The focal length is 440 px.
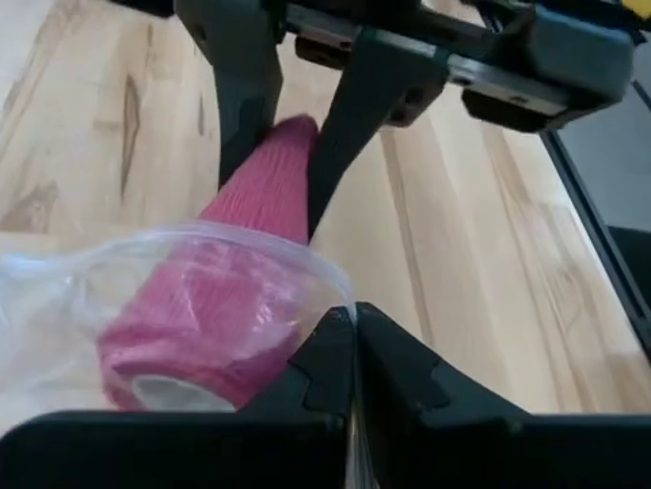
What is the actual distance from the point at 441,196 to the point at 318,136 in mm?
160

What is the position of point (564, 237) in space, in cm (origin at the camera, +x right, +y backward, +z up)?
(15.8, -29.5, 0.5)

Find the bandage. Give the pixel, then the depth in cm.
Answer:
(200, 326), 9.8 cm

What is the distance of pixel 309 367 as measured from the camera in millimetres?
71

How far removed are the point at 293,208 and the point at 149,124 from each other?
16.7cm

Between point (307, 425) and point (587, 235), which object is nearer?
point (307, 425)

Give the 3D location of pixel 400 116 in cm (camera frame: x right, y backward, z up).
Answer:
(2.7, -15.8, 4.6)

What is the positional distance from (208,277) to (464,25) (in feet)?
0.359

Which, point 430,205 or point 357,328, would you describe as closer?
point 357,328

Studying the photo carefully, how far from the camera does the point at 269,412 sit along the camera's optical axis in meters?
0.057

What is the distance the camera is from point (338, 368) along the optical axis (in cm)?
7.1

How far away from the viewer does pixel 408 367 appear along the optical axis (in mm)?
71

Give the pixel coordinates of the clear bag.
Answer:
[77, 313]

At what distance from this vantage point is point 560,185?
326 millimetres

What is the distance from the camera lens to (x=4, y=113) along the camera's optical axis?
23.1cm

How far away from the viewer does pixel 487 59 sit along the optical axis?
13.7 cm

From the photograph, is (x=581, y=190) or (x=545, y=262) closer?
(x=545, y=262)

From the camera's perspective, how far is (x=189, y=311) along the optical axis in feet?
0.328

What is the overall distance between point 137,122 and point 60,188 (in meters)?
0.061
